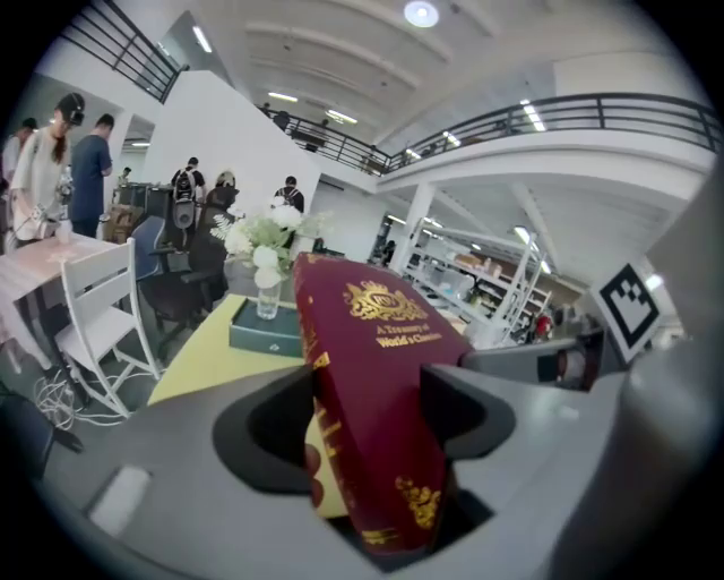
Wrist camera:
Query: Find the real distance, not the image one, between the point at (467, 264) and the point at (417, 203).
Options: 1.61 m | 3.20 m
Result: 1.61 m
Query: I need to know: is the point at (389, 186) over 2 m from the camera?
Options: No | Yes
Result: Yes
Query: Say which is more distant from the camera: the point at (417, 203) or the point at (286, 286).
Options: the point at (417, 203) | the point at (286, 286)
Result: the point at (417, 203)
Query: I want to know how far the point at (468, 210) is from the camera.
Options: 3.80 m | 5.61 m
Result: 3.80 m
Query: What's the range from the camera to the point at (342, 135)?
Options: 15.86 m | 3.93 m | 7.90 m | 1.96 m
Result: 3.93 m
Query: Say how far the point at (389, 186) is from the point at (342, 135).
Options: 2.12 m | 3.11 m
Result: 2.12 m
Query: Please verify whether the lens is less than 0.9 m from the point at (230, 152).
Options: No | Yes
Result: No
